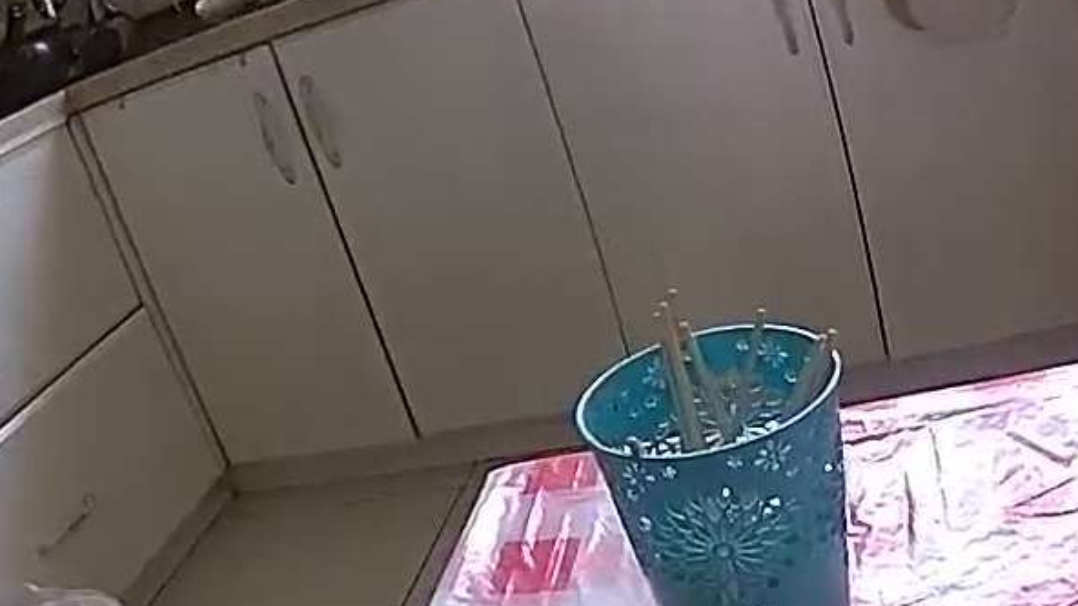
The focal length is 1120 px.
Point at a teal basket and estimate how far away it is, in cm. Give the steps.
Location: (738, 532)
Endpoints: (622, 521), (844, 513)
Size in pixels = sqrt((844 - 622)^2 + (521 - 513)^2) = 222 px
Real size: about 11.0 cm
Distance from the camera = focal length * real size / size in pixels = 1120 * 11.0 / 222 = 55.5 cm
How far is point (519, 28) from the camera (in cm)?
145.0
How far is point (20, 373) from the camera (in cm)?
151.5
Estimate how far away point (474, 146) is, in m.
1.544
